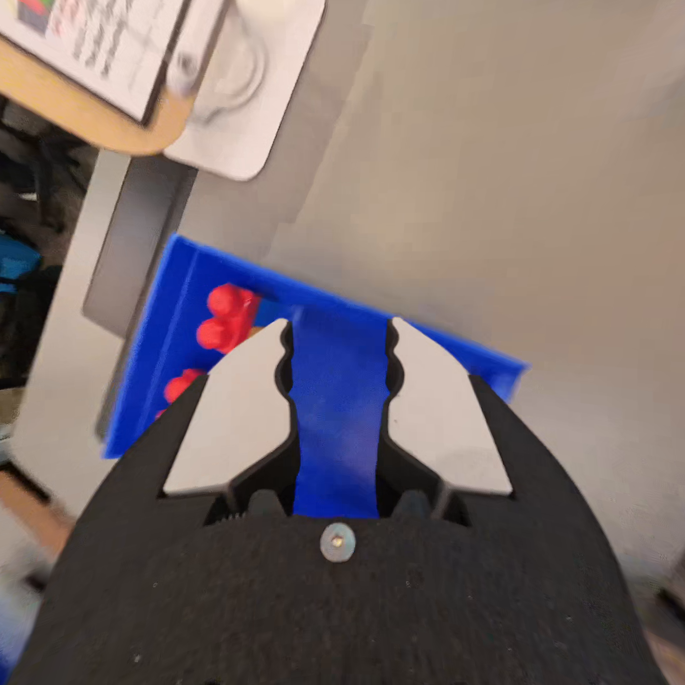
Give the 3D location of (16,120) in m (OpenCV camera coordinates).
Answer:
(-1.652, -1.126, 1.457)

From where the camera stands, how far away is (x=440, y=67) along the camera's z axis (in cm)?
28.0

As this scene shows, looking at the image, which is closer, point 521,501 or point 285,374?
point 521,501

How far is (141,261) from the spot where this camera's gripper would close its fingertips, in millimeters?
375

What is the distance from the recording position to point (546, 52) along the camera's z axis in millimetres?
255

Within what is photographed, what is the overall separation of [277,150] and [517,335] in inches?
12.74

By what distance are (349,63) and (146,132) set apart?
23.0 centimetres

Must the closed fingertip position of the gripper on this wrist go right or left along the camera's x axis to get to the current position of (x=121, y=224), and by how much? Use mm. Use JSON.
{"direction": "left", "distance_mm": 304}

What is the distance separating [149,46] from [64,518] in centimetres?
61.0

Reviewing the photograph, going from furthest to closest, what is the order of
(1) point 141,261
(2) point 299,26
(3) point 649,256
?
(1) point 141,261 → (2) point 299,26 → (3) point 649,256

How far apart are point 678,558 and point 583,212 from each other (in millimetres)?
284

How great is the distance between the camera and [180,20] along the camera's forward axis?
199 millimetres

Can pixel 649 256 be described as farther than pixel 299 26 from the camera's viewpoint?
No

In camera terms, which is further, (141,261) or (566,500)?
(141,261)

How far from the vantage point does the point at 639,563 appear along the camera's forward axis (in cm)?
22.9

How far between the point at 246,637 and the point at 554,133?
0.366 metres

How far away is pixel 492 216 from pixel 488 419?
252 mm

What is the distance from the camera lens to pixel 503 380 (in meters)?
0.214

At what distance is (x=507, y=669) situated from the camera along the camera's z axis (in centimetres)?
3.7

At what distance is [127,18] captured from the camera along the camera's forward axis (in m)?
0.186

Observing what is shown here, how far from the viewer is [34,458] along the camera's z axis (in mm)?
441

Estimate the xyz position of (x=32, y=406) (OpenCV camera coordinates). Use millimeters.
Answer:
(-479, 98, 444)

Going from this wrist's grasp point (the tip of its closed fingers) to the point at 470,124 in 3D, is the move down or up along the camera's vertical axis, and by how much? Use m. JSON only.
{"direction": "up", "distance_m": 0.196}

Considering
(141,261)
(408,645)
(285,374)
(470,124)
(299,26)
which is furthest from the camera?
(141,261)

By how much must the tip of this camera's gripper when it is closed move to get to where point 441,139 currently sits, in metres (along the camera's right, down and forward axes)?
(0.097, -0.187, 0.135)

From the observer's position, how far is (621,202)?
0.776ft

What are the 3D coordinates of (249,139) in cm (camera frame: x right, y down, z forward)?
(-10.9, -23.8, 33.6)
